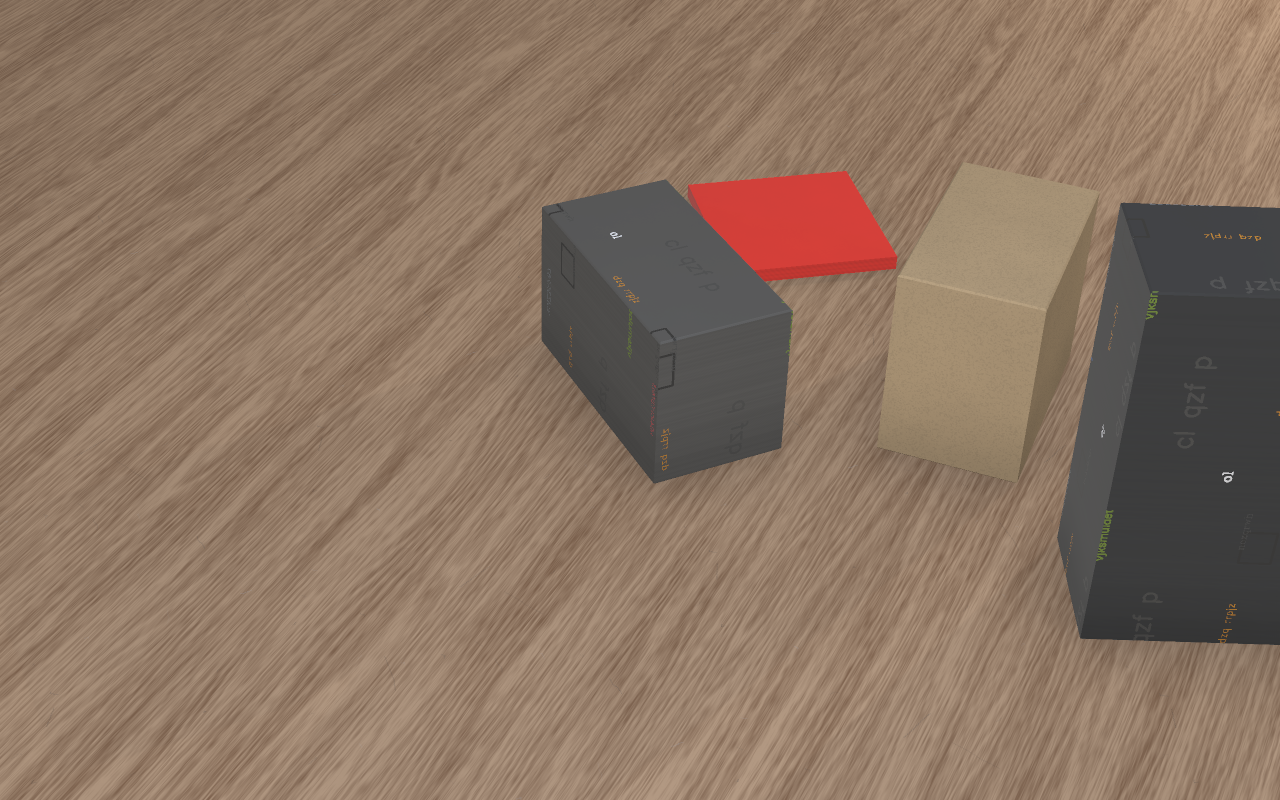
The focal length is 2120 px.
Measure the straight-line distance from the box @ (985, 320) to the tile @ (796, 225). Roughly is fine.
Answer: 22 cm
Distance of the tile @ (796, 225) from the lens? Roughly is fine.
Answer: 112 cm
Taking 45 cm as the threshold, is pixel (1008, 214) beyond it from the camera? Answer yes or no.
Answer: yes
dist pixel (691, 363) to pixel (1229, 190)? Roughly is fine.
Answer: 41 cm
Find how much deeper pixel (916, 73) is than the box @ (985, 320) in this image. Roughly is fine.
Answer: 36 cm
